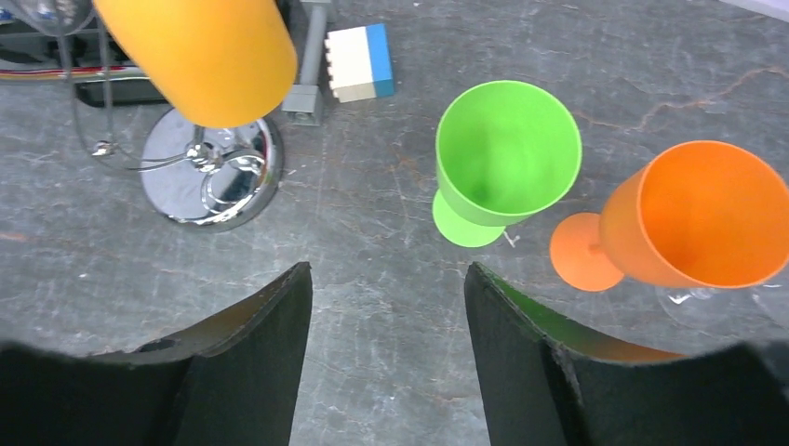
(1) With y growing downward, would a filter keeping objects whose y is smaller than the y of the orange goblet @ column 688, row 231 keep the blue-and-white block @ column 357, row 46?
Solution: Yes
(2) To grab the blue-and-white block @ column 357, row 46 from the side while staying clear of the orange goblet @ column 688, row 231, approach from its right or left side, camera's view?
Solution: Left
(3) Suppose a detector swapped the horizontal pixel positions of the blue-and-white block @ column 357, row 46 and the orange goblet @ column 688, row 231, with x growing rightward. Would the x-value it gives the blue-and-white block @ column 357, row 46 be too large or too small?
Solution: Too large
